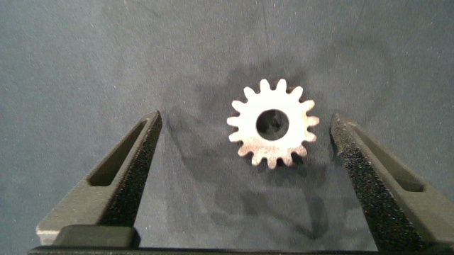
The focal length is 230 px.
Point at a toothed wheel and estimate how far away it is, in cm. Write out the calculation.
Position in the image: (279, 101)
Opposite edges: (228, 124), (317, 124)
Size in pixels = 317 - 228 = 89 px
True size ≈ 4.4 cm
Depth = focal length · true size / size in pixels = 230 · 4.4 / 89 = 11.4 cm
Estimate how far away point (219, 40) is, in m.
0.129
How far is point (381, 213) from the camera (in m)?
0.082
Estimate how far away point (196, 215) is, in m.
0.147
